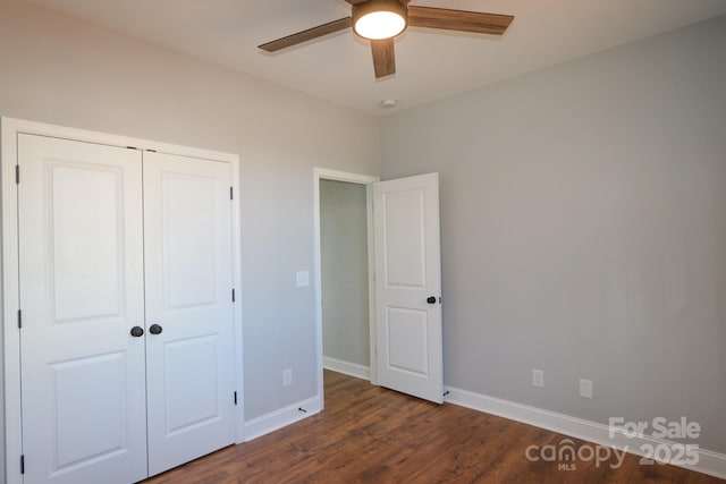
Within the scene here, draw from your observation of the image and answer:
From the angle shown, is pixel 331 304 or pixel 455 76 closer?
pixel 455 76

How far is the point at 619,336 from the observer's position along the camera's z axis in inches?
109

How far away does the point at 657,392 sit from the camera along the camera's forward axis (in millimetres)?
2645

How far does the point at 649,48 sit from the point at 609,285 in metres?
1.61

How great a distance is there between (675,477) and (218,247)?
3.27 metres

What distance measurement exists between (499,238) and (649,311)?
1.14m

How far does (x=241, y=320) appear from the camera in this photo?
2.97m

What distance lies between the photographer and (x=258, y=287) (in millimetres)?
3102

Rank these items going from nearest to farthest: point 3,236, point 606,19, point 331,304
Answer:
point 3,236, point 606,19, point 331,304

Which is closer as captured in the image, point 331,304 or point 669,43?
point 669,43

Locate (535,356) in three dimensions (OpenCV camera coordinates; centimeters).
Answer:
(138, 91, 317)

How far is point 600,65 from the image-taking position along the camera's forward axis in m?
2.84

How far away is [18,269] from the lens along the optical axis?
2.08 m

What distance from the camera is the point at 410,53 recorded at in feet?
9.25

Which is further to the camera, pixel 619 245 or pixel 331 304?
pixel 331 304

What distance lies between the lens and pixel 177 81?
107 inches

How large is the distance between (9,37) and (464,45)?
2.63 meters

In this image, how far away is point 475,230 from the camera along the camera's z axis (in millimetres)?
3510

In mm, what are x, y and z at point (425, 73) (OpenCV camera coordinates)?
(497, -1336, 3148)

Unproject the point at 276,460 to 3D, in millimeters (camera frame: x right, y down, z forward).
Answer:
(-585, 1477, 2688)

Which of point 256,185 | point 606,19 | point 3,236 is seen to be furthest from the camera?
point 256,185

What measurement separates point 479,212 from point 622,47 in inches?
60.0

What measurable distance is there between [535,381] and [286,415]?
2.03 m
